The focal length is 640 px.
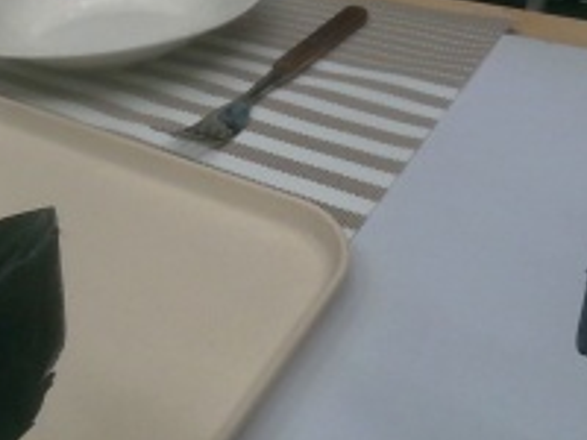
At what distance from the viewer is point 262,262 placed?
24.7cm

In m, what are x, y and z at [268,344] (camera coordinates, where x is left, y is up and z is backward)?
(0.009, -0.042, -0.217)

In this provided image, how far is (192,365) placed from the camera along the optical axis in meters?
0.21

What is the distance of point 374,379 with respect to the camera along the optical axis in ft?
0.69

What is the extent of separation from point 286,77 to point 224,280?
0.16 metres

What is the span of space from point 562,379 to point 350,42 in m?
0.26

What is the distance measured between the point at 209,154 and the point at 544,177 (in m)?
0.15

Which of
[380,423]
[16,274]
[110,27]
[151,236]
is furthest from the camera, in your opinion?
[110,27]

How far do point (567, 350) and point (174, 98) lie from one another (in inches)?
9.28

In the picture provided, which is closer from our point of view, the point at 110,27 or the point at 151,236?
the point at 151,236

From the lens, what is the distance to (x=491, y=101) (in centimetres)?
34.8

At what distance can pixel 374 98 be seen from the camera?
350 mm

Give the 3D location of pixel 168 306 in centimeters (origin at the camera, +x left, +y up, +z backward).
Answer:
(4.5, -3.1, -23.0)

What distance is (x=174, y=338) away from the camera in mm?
218

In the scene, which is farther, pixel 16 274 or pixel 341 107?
pixel 341 107

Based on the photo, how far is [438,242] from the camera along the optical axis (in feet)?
0.86

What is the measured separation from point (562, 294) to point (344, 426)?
0.325 ft

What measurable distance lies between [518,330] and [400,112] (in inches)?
5.87

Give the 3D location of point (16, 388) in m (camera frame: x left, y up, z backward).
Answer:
(0.034, -0.020, -0.076)

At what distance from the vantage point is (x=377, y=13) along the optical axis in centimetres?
44.3

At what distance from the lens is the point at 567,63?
38.4 cm

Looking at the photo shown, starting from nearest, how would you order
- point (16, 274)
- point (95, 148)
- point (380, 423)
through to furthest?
point (16, 274)
point (380, 423)
point (95, 148)

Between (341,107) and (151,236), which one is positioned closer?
(151,236)
